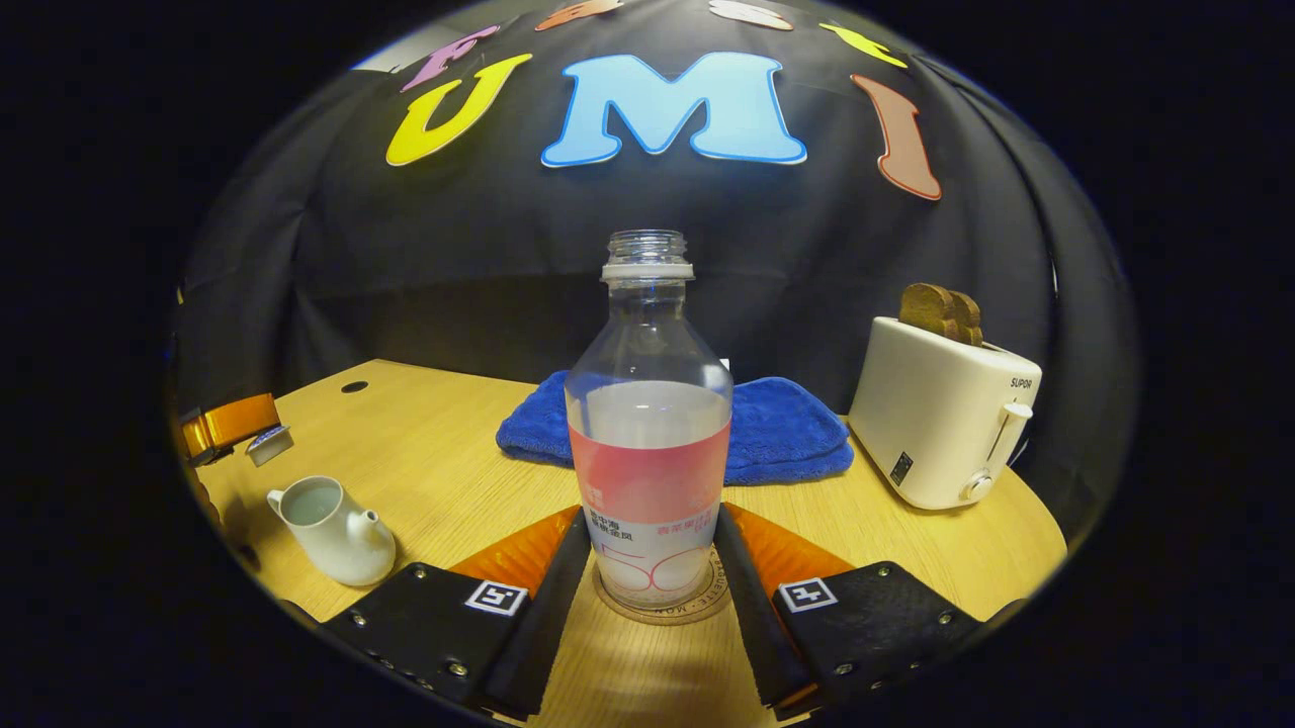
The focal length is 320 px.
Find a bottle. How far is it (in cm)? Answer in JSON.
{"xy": [650, 382], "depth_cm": 8.7}
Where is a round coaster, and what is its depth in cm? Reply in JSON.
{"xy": [712, 598], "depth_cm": 13.7}
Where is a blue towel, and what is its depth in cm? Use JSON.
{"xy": [789, 436], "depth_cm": 27.6}
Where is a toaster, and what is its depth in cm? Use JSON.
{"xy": [919, 402], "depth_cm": 20.3}
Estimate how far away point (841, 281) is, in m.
0.347
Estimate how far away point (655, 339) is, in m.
0.093
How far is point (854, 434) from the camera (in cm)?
33.9
